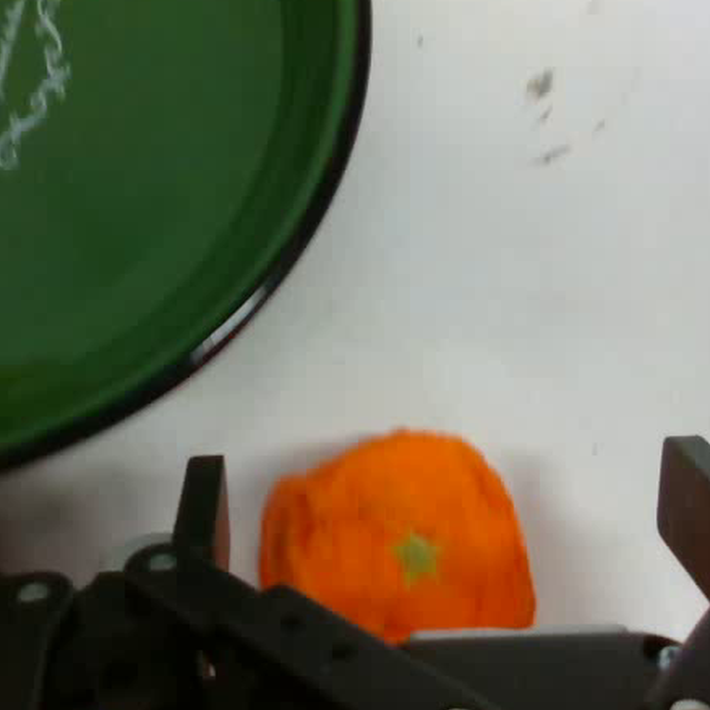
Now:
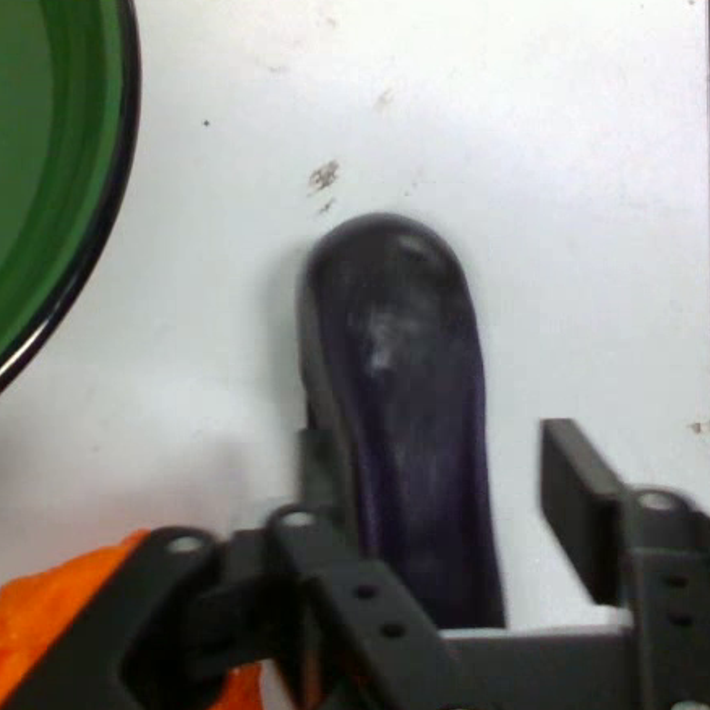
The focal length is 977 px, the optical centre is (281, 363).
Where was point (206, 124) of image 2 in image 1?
[420, 42]
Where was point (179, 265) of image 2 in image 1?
[404, 181]
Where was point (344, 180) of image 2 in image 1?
[560, 87]
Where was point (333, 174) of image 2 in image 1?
[549, 81]
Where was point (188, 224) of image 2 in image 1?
[410, 141]
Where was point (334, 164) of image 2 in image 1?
[550, 70]
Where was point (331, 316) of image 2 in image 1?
moved
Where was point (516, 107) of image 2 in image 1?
out of view
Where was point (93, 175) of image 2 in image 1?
[331, 91]
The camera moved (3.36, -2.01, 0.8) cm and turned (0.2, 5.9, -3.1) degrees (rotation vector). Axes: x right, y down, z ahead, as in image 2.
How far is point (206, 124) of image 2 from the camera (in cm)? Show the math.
Match in image 1: (420, 42)
Lens distortion: small
Corrected for the turn = (420, 42) rotated by (-0.2, -5.9, 3.1) degrees = (335, 54)
Parallax in x = 335 - 206 = 129 px
Pixels from centre = 335 - 281 = 54 px
Depth = (focal length * move right - pixels from centre * move ahead) / parallax = (977 * 3.36 - 54 * 0.8) / 129 = (3282.72 - 43.2) / 129 = 3239.52 / 129 = 25.1 cm
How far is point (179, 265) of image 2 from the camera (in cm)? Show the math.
Match in image 1: (404, 181)
Lens distortion: small
Corrected for the turn = (404, 181) rotated by (-0.2, -5.9, 3.1) degrees = (312, 190)
Parallax in x = 312 - 179 = 133 px
Pixels from centre = 312 - 281 = 31 px
Depth = (focal length * move right - pixels from centre * move ahead) / parallax = (977 * 3.36 - 31 * 0.8) / 133 = (3282.72 - 24.8) / 133 = 3257.92 / 133 = 24.5 cm
